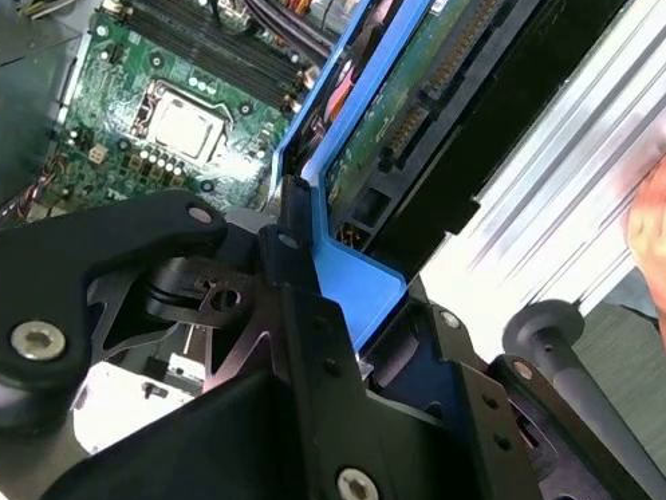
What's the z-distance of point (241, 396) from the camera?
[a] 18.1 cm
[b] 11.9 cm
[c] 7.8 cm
[c] 7.8 cm
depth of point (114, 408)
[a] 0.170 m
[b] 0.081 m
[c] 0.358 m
[c] 0.358 m
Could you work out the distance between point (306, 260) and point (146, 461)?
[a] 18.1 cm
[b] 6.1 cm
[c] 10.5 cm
[b] 6.1 cm
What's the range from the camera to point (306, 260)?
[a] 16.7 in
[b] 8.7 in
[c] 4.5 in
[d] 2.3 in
[c] 4.5 in
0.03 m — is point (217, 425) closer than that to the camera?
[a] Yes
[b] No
[b] No
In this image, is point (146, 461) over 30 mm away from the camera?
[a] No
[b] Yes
[b] Yes
